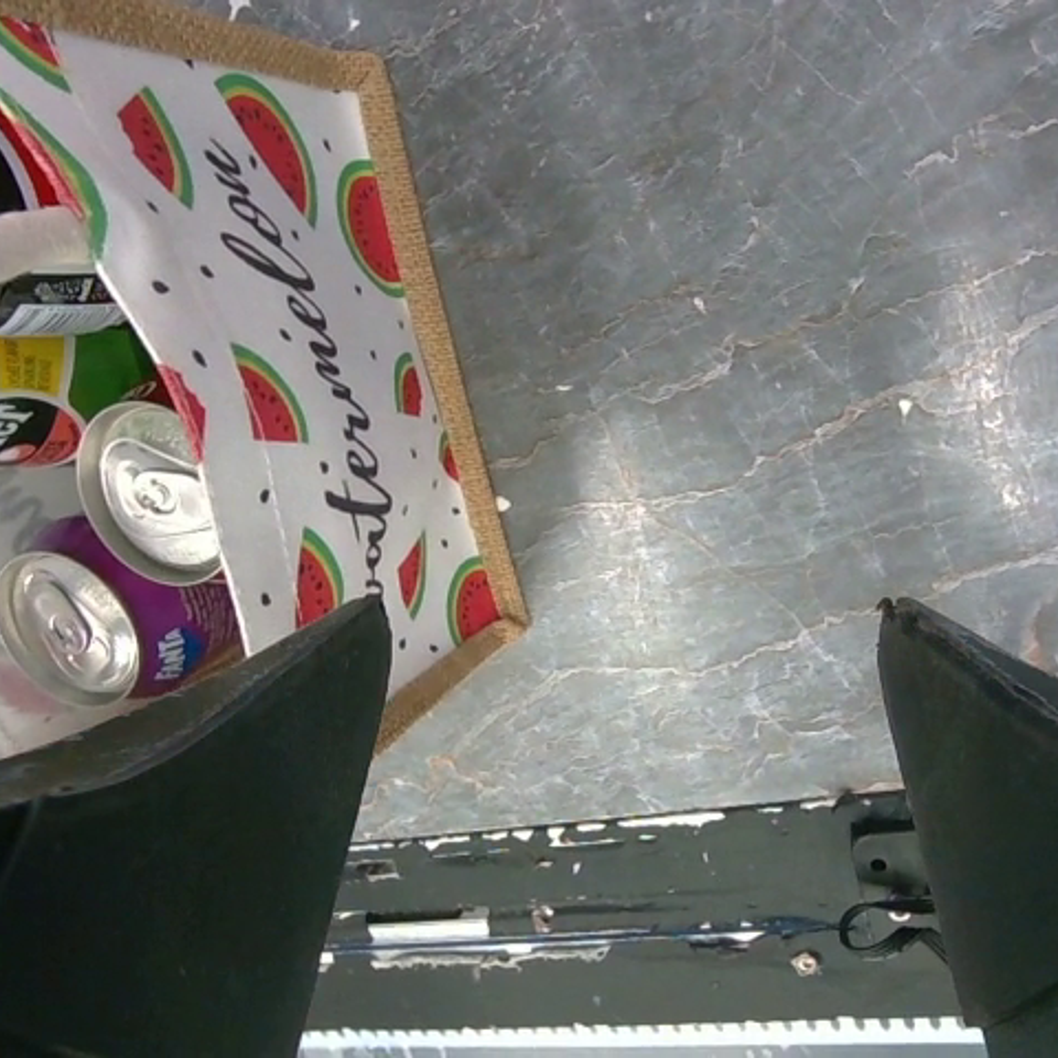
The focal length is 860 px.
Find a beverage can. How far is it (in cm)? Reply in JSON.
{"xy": [144, 494], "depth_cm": 24.0}
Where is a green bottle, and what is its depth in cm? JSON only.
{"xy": [16, 397], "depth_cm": 23.4}
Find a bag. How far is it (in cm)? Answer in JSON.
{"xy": [228, 159], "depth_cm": 23.7}
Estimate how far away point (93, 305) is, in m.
0.21
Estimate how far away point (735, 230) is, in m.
0.29
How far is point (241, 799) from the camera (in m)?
0.09
